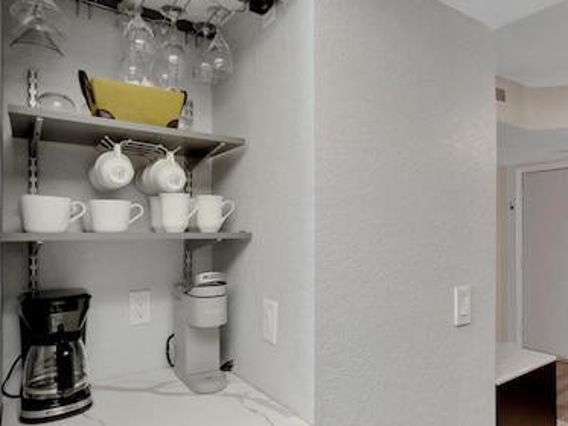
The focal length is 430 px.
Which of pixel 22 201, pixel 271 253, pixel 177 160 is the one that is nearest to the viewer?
pixel 22 201

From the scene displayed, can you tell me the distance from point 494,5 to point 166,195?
123cm

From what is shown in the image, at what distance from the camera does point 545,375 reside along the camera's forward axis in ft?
5.49

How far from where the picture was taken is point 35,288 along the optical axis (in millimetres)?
1309

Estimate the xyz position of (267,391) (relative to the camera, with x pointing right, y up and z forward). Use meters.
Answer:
(-0.05, -0.54, 1.28)

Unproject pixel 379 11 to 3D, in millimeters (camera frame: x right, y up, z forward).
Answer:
(286, 587, 1250)

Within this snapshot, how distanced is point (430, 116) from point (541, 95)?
2273mm

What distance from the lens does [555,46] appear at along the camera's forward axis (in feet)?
7.22

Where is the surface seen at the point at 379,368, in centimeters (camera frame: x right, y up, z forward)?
(28, -45, 120)

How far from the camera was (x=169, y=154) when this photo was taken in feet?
4.20

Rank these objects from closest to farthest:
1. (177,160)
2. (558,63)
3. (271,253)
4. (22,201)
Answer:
(22,201) → (271,253) → (177,160) → (558,63)

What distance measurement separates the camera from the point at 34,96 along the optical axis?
4.27ft

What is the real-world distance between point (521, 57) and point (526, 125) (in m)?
0.79

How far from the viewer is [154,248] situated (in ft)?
4.98

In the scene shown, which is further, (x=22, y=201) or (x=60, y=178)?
(x=60, y=178)

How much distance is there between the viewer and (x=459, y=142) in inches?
56.6

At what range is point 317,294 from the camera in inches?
43.0

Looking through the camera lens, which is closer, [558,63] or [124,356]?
[124,356]

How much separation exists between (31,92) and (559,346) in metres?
4.92

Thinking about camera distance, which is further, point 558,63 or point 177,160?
point 558,63

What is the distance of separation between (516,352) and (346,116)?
4.77ft

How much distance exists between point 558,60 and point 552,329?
3083 millimetres

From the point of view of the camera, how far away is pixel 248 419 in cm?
113
